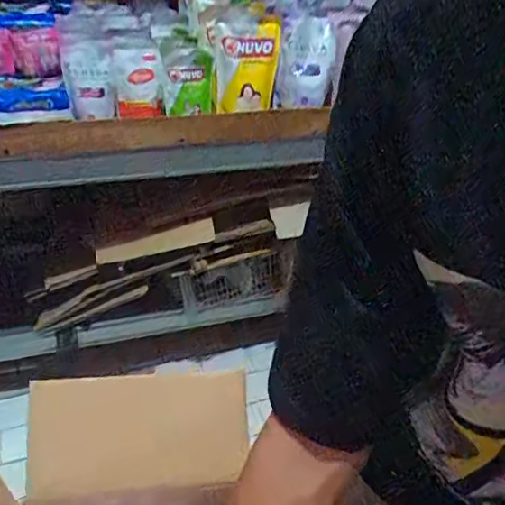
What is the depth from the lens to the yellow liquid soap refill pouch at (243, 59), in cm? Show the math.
Opposite edges: (246, 22), (246, 112)
Physical size across the line of sight ~ 17.3 cm
Size in pixels = 112 - 22 = 90 px
Focal length ~ 530 px
Distance = focal length * physical size / size in pixels = 530 * 17.3 / 90 = 101.9 cm
